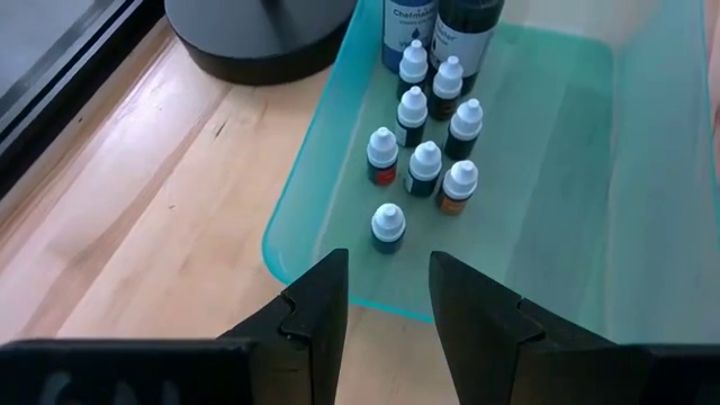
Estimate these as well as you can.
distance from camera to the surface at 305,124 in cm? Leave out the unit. 25.9
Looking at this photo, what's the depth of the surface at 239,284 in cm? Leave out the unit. 21.8
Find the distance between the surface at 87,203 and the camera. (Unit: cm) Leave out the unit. 24.2
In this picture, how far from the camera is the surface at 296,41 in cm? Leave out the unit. 25.4
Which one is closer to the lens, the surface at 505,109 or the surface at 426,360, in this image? surface at 426,360
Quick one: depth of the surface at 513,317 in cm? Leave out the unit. 6.7
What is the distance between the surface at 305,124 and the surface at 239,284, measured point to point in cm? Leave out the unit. 11.7
